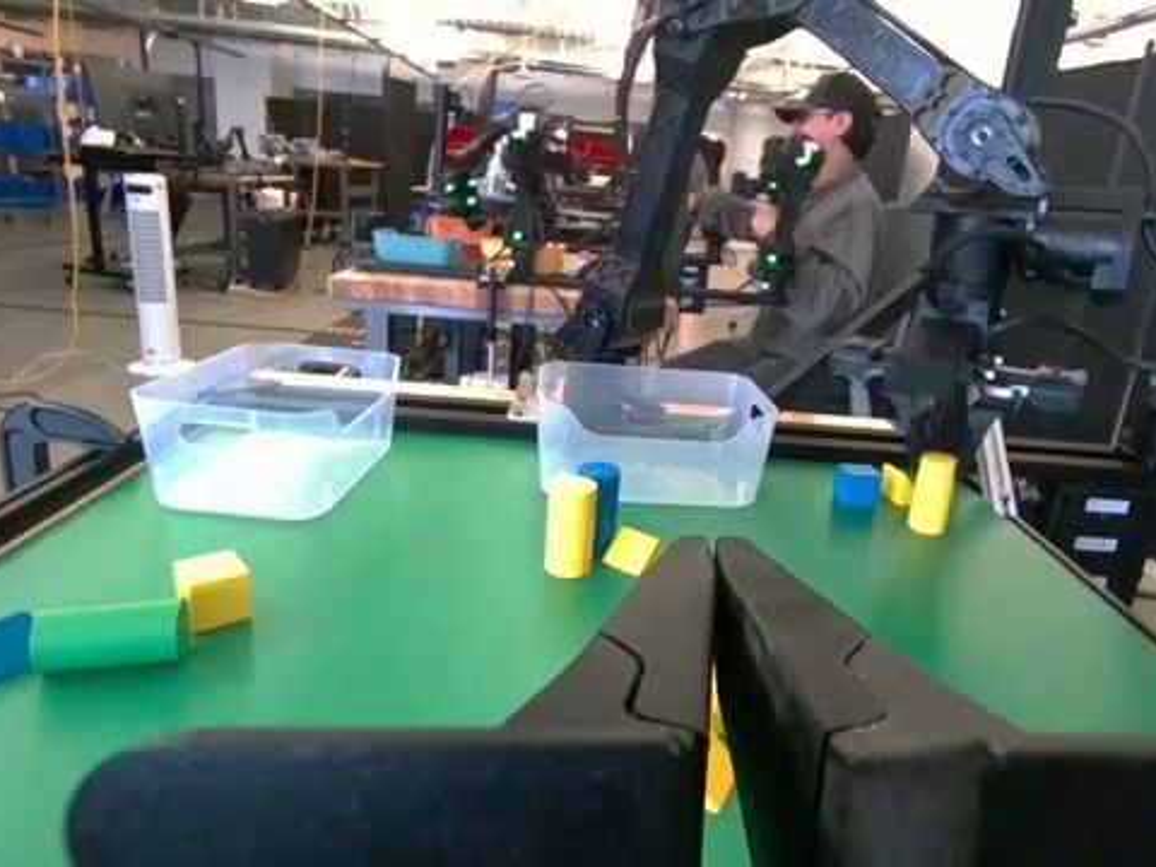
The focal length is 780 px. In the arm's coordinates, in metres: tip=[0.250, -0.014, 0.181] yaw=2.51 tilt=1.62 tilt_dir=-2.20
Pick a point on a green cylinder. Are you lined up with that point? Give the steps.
Green cylinder: pixel (102, 637)
Going straight down, the gripper lands: below the image
Gap right in the image: about -0.263 m
Gap up in the image: about 0.233 m
Image right, in the arm's axes = (cos(yaw), sin(yaw)) = (cos(2.51), sin(2.51)) = (-0.807, 0.590)
Image up, in the arm's axes = (-sin(yaw), cos(yaw)) = (-0.590, -0.807)
Move = gap right * image right + gap up * image up = -0.263 * (-0.807, 0.590) + 0.233 * (-0.590, -0.807) = (0.075, -0.343) m
New position = tip + move = (0.250, -0.014) + (0.075, -0.343) = (0.325, -0.357) m
Length of the move = sqrt(0.075^2 + (-0.343)^2) = 0.351 m
Lined up (within 0.02 m)? 0.351 >= 0.02, so no
